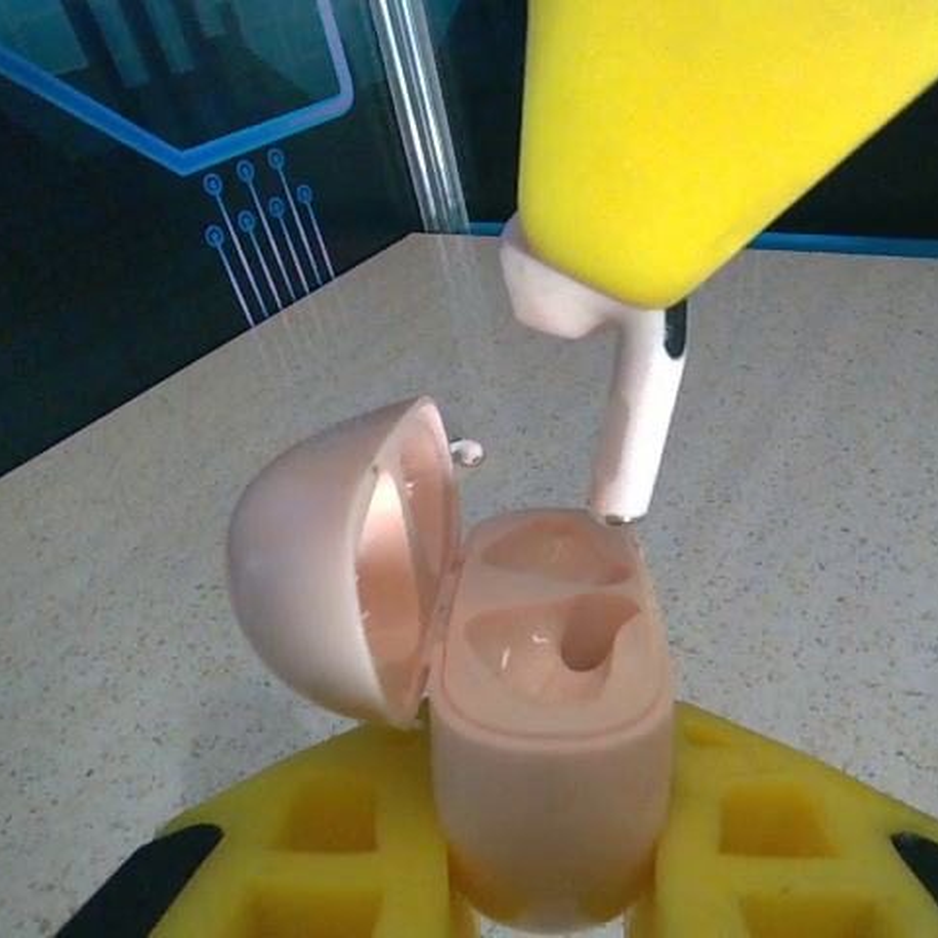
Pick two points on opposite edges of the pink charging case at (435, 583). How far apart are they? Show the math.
True span ≈ 4.7 cm
Edge pixels: (311, 439), (655, 839)
Span in the image = sqrt((655 - 311)^2 + (839 - 439)^2) = 528 px
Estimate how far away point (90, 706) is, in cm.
34.9
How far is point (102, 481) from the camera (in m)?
0.515
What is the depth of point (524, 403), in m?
0.510
